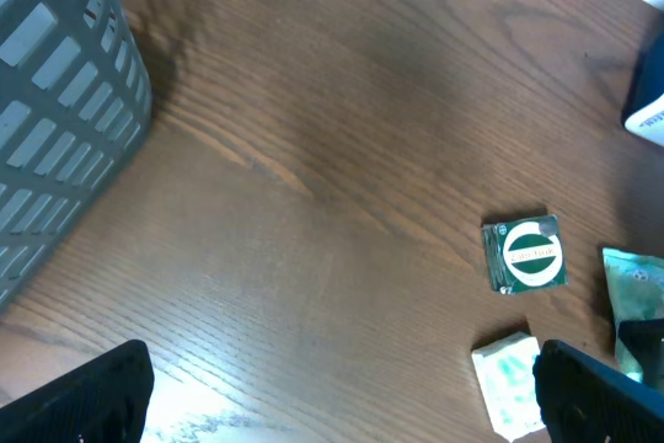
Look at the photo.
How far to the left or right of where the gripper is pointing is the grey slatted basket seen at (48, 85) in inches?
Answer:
5.0 to the left
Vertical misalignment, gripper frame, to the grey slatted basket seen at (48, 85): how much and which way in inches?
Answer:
2.0 up
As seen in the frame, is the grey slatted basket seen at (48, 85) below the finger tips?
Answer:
no
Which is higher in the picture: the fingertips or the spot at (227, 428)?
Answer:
the fingertips
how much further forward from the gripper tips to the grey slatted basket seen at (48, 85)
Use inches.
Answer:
4.4
